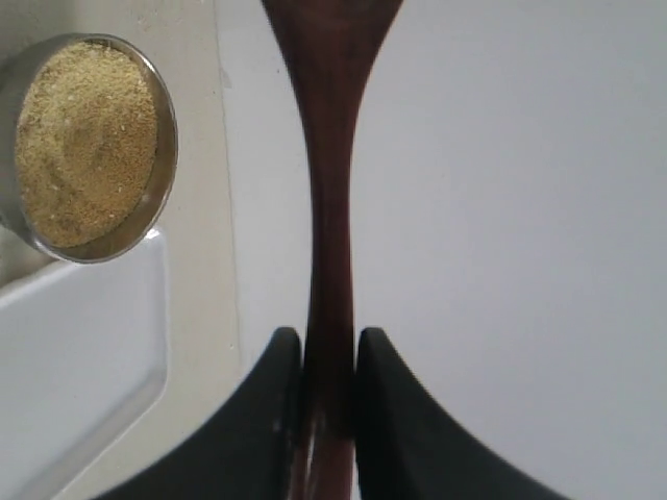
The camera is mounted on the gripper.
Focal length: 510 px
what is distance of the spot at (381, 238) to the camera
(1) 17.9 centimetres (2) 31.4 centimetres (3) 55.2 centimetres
(3)
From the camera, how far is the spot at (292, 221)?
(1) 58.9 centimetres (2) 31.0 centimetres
(1)
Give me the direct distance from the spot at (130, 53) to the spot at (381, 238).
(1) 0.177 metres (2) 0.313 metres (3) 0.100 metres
(2)
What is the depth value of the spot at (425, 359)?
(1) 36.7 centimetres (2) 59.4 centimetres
(2)
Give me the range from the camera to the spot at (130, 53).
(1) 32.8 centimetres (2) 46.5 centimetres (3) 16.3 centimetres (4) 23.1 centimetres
(1)
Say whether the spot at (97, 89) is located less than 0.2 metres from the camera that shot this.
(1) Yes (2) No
(2)
